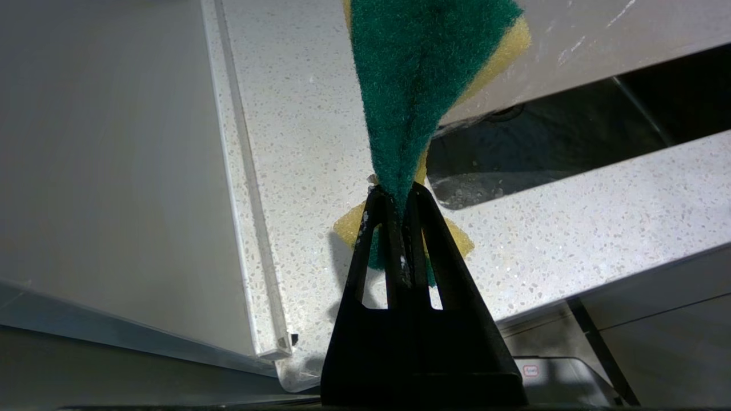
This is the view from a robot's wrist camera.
Operator: As seen in the photo, which lies farther from the camera: pixel column 341, row 31 or pixel column 453, row 179?
Robot: pixel column 341, row 31
Operator: How far is it from pixel column 341, row 31 over to pixel column 453, row 179, in m? Just the number.
Robot: 0.24
